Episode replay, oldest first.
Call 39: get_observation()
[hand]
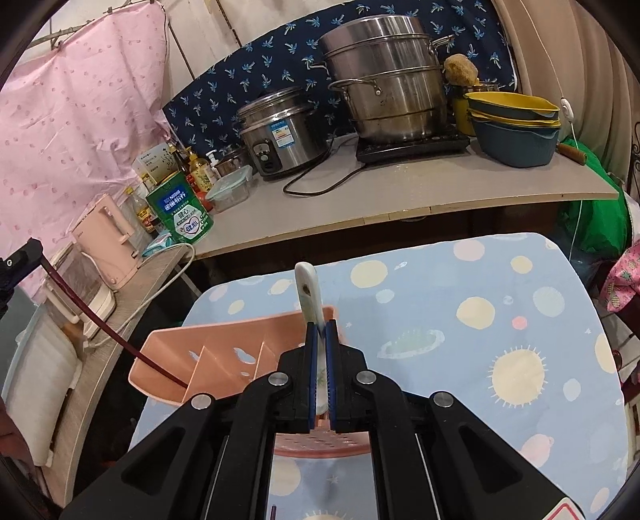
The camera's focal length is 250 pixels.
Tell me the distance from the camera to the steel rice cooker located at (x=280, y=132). Approximately 61.1 cm
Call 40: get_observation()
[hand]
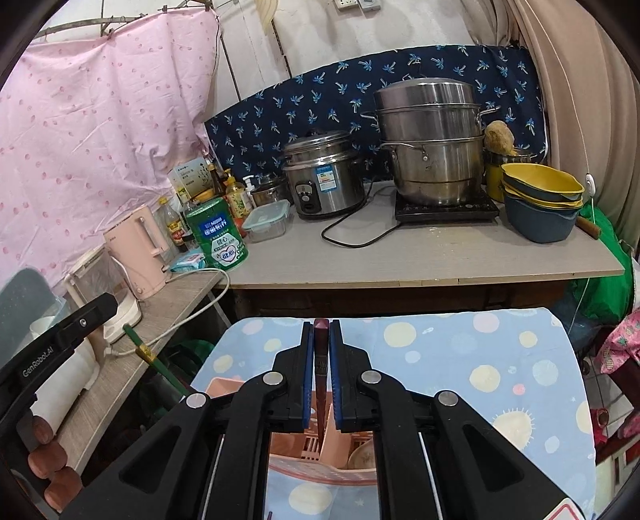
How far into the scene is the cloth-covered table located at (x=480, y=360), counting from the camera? Approximately 29.3 cm
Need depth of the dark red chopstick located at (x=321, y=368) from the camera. Approximately 11.7 cm
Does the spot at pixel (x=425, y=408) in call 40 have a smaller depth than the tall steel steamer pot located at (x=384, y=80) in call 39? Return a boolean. True
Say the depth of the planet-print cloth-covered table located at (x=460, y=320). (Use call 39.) Approximately 24.5 cm
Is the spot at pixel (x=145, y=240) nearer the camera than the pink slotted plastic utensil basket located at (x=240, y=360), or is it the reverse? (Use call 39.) The pink slotted plastic utensil basket located at (x=240, y=360)
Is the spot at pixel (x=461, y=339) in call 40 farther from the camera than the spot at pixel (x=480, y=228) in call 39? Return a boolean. False
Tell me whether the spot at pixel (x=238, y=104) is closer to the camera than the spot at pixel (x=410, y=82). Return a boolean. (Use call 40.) False
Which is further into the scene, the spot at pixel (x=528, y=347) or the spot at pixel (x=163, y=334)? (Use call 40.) The spot at pixel (x=163, y=334)
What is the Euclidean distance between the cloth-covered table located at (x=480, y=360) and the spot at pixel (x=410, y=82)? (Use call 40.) Approximately 57.2 cm
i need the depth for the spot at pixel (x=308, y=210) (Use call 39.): Approximately 49.8 cm
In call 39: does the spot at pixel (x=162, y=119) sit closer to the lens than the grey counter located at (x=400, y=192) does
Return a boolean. False
